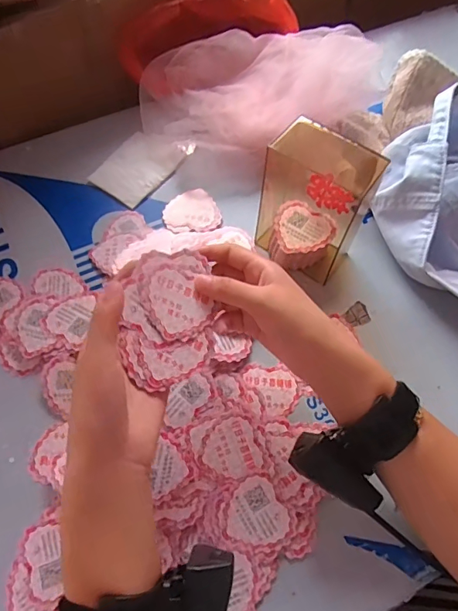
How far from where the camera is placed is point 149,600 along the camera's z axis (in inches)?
10.48

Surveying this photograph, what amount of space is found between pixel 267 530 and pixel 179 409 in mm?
121

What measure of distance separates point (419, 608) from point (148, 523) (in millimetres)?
353

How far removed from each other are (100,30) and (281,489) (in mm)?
534

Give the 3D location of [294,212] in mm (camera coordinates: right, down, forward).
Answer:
(67, -96, 462)

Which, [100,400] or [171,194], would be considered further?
[171,194]

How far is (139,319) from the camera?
1.072 ft

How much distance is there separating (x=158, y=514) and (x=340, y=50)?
0.500 metres

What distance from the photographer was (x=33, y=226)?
49.1 cm

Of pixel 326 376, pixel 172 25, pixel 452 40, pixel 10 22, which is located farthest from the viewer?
pixel 452 40

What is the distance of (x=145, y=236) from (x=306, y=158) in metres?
0.209

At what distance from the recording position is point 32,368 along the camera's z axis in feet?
1.374

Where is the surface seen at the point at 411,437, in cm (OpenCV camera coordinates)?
(13.0, 9.4, 32.0)

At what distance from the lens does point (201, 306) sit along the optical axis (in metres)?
0.349

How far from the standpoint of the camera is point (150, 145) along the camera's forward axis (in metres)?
0.539

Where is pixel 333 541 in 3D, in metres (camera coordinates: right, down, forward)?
(0.086, 0.193, 0.365)

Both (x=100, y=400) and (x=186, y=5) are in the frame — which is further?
(x=186, y=5)

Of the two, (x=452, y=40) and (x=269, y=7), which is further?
(x=452, y=40)

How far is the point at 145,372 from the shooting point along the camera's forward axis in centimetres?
31.8

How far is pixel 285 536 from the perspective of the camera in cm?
36.1

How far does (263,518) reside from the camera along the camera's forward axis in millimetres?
363

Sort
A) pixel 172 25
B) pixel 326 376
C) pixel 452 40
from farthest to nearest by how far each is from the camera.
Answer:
pixel 452 40
pixel 172 25
pixel 326 376

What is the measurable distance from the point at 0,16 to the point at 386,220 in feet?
1.505
